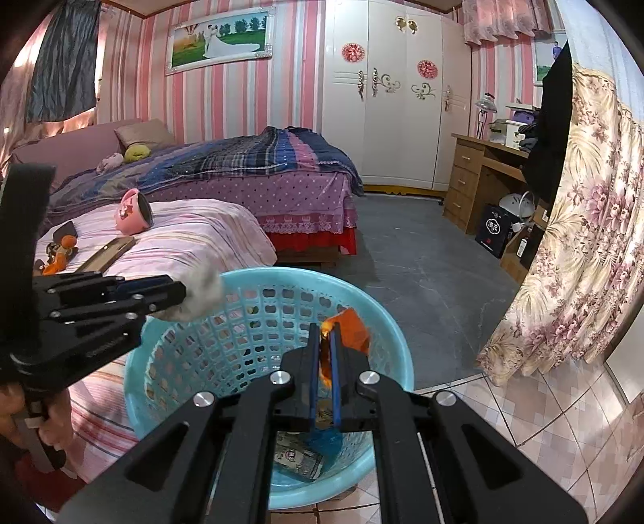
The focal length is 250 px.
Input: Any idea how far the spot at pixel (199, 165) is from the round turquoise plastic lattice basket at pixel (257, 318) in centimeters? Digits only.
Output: 91.5
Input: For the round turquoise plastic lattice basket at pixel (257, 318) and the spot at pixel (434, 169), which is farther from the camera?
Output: spot at pixel (434, 169)
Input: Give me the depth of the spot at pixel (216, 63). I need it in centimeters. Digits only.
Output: 194.8
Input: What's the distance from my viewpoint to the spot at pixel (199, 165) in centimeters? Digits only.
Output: 92.8
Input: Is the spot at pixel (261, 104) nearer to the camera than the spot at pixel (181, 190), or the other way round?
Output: spot at pixel (181, 190)
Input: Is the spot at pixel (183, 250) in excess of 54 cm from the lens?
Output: no
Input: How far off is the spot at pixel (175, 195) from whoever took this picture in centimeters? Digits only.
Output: 88.3
